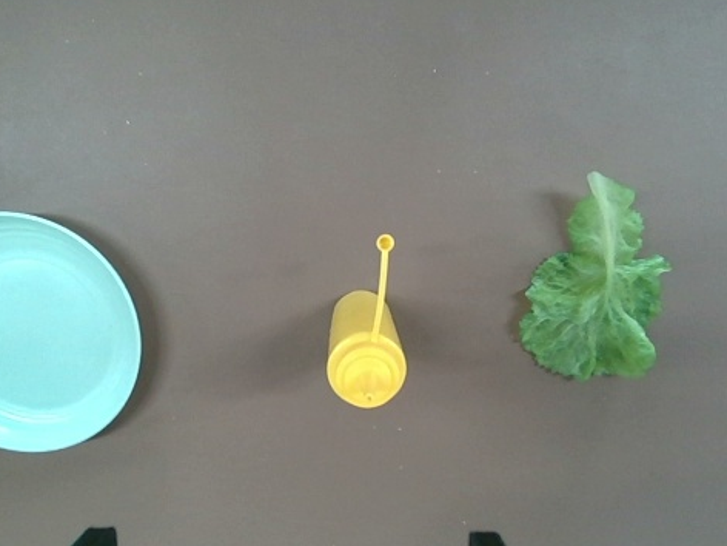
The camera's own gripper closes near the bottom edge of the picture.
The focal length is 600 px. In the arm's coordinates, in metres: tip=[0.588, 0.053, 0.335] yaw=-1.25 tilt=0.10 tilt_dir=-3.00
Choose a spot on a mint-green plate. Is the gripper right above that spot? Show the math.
Mint-green plate: pixel (17, 324)
Spot straight below the gripper: (325, 332)
Offset right in the picture ≈ -0.258 m
Offset up in the picture ≈ -0.005 m
Picture right, in the arm's axes = (cos(yaw), sin(yaw)) = (cos(-1.25), sin(-1.25)) = (0.315, -0.949)
Picture up, in the arm's axes = (-sin(yaw), cos(yaw)) = (0.949, 0.315)
Move = offset right × picture right + offset up × picture up = -0.258 × (0.315, -0.949) + (-0.005) × (0.949, 0.315) = (-0.086, 0.243) m
New position = tip + move = (0.588, 0.053) + (-0.086, 0.243) = (0.502, 0.296) m
Length of the move = √((-0.086)² + 0.243²) = 0.258 m
Lined up (within 0.02 m)? 0.258 ≥ 0.02, so no
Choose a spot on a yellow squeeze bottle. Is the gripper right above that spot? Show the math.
Yellow squeeze bottle: pixel (367, 360)
Spot straight below the gripper: (325, 332)
Offset right in the picture ≈ 0.026 m
Offset up in the picture ≈ 0.002 m
Picture right, in the arm's axes = (cos(yaw), sin(yaw)) = (cos(-1.25), sin(-1.25)) = (0.315, -0.949)
Picture up, in the arm's axes = (-sin(yaw), cos(yaw)) = (0.949, 0.315)
Move = offset right × picture right + offset up × picture up = 0.026 × (0.315, -0.949) + 0.002 × (0.949, 0.315) = (0.010, -0.024) m
New position = tip + move = (0.588, 0.053) + (0.010, -0.024) = (0.598, 0.029) m
Length of the move = √(0.010² + (-0.024)²) = 0.026 m
Lined up (within 0.02 m)? 0.026 ≥ 0.02, so no
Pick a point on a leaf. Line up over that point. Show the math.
Leaf: pixel (596, 301)
Spot straight below the gripper: (325, 332)
Offset right in the picture ≈ 0.212 m
Offset up in the picture ≈ 0.013 m
Picture right, in the arm's axes = (cos(yaw), sin(yaw)) = (cos(-1.25), sin(-1.25)) = (0.315, -0.949)
Picture up, in the arm's axes = (-sin(yaw), cos(yaw)) = (0.949, 0.315)
Move = offset right × picture right + offset up × picture up = 0.212 × (0.315, -0.949) + 0.013 × (0.949, 0.315) = (0.079, -0.197) m
New position = tip + move = (0.588, 0.053) + (0.079, -0.197) = (0.667, -0.144) m
Length of the move = √(0.079² + (-0.197)²) = 0.212 m
Lined up before the move (within 0.02 m)? 0.212 ≥ 0.02, so no
